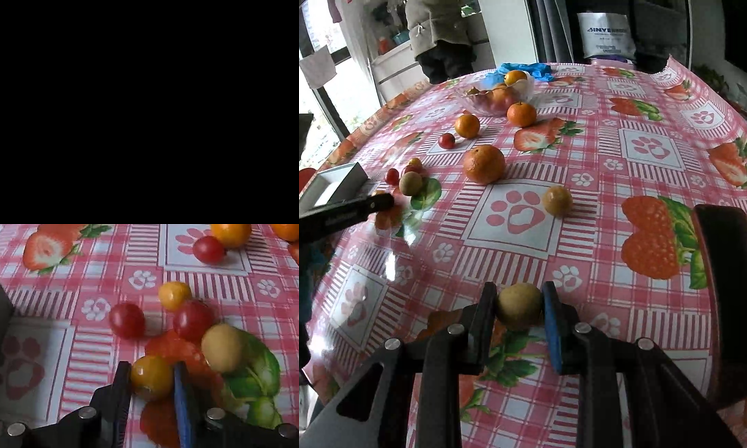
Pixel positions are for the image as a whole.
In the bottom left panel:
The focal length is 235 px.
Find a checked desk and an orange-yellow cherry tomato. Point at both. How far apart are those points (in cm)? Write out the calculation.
Checked desk: pixel (89, 239), depth ≈ 20.0 cm
Orange-yellow cherry tomato: pixel (151, 376), depth ≈ 11.2 cm
Gap in the image plane ≈ 11.1 cm
Depth gap = 20.0 − 11.2 = 8.8 cm
Straight-line distance = √(gap in the image plane² + depth gap²) = √(11.1² + 8.8²) = 14.2 cm
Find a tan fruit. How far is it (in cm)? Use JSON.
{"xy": [222, 348], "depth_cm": 11.8}
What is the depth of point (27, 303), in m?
0.158
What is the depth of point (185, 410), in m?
0.083
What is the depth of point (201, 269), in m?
0.180
